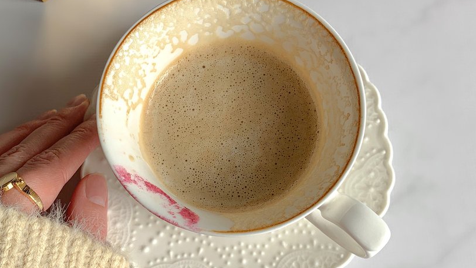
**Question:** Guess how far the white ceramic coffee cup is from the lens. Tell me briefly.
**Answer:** The camera is separated from the white ceramic coffee cup by 329mm.

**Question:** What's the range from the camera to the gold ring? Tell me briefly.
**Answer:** From the lens, the gold ring is about 312mm away.

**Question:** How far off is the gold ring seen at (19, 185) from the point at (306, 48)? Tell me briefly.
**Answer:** The distance separating the point at (306, 48) and the gold ring seen at (19, 185) is roughly 136mm.

